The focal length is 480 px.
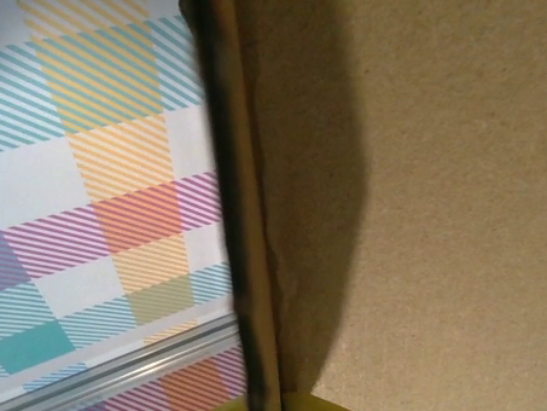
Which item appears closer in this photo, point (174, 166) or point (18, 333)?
point (174, 166)

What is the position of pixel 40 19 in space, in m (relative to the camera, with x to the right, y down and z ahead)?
(-0.165, -0.131, 0.342)

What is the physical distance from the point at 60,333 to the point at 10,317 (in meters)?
0.078

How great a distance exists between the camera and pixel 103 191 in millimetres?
475

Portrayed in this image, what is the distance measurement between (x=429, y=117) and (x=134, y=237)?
1.580 feet

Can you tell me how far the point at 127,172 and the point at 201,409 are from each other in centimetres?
40.4

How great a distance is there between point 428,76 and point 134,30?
32.9cm

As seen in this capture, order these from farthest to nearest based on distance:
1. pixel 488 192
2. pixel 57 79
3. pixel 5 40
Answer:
pixel 57 79, pixel 5 40, pixel 488 192

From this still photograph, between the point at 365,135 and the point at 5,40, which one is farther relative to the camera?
the point at 5,40

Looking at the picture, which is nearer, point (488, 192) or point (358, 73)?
point (358, 73)

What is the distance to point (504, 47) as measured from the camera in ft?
0.336

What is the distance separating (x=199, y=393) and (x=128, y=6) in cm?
55.4

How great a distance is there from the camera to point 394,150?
10.4 centimetres

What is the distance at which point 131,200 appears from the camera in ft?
1.634

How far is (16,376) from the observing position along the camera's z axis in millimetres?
626

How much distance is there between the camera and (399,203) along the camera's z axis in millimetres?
109

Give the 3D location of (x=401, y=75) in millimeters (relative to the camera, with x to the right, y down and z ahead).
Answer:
(26, -26, 98)

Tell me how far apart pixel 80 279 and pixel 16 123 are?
0.738ft

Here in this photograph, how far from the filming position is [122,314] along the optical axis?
637 millimetres

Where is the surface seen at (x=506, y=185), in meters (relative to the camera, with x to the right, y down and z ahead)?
(0.057, -0.005, 0.116)

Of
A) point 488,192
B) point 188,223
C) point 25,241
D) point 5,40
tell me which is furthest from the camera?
point 188,223

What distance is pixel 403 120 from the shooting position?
102 mm

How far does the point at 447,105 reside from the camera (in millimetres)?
104
